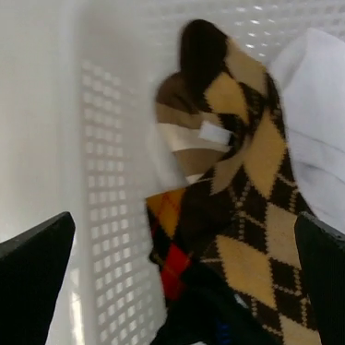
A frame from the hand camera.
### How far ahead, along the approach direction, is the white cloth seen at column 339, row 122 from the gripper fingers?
Roughly 138 millimeters

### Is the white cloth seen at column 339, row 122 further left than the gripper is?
Nope

